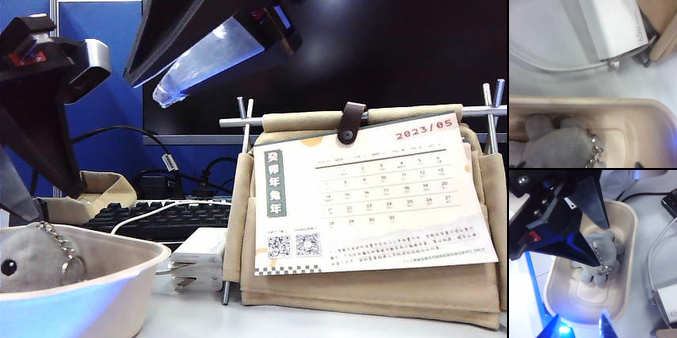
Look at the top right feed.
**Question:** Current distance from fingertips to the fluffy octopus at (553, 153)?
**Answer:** 3.0 centimeters

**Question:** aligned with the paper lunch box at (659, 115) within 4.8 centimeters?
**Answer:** nope

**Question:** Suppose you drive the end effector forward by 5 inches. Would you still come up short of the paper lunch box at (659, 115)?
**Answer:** nope

